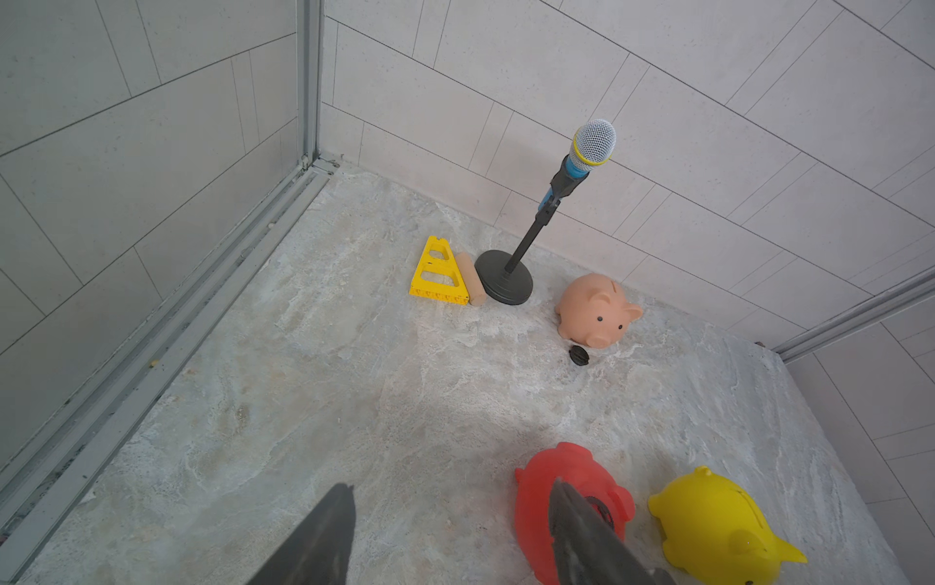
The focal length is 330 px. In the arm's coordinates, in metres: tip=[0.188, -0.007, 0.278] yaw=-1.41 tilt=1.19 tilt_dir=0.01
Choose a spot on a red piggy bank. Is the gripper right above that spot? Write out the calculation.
Red piggy bank: pixel (566, 461)
Going straight down, the gripper lands at: (348, 564)
Gap right in the picture ≈ 0.194 m
Gap up in the picture ≈ 0.078 m
Picture right, in the arm's axes = (cos(yaw), sin(yaw)) = (cos(-1.41), sin(-1.41)) = (0.160, -0.987)
Picture up, in the arm's axes = (-sin(yaw), cos(yaw)) = (0.987, 0.160)
Move = gap right × picture right + gap up × picture up = 0.194 × (0.160, -0.987) + 0.078 × (0.987, 0.160) = (0.108, -0.179) m
Target = tip + move = (0.188, -0.007) + (0.108, -0.179) = (0.296, -0.186) m
Length of the move = √(0.108² + (-0.179)²) = 0.209 m
Lined up (within 0.02 m)? 0.209 ≥ 0.02, so no
